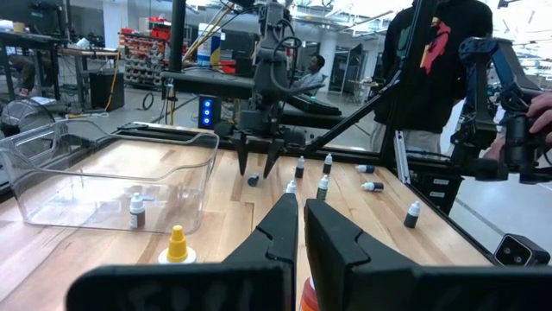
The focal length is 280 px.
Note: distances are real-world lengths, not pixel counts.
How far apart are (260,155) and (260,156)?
0.057 feet

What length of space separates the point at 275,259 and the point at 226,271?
25 millimetres

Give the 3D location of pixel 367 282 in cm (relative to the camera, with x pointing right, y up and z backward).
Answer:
(1.6, -2.3, -5.0)

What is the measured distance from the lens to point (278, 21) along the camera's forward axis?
47.0 cm

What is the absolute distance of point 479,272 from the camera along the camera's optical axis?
0.116 feet

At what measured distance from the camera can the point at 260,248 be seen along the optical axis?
0.064 meters

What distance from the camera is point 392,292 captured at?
4.2 cm

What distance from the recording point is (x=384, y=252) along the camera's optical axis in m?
0.063

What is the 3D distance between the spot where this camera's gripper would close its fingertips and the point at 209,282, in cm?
7.7

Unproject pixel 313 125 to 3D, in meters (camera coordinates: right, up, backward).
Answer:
(0.098, 0.090, -0.783)

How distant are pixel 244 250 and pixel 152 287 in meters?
0.030

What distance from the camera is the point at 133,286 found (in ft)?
0.114

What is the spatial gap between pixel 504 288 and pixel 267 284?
0.031 metres

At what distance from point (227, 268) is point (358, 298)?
32 millimetres

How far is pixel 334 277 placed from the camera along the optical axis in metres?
0.068

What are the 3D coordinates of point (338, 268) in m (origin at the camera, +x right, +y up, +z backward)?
(0.014, -0.025, -0.064)

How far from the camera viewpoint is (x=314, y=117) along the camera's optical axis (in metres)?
0.768

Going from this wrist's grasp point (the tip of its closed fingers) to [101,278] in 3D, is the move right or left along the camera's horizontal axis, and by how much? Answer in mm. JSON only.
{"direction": "left", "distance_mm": 32}

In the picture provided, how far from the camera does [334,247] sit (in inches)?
2.66

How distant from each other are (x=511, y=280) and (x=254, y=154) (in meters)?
0.632

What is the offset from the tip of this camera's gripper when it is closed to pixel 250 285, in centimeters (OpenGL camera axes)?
(-1.4, 0.3, 7.5)
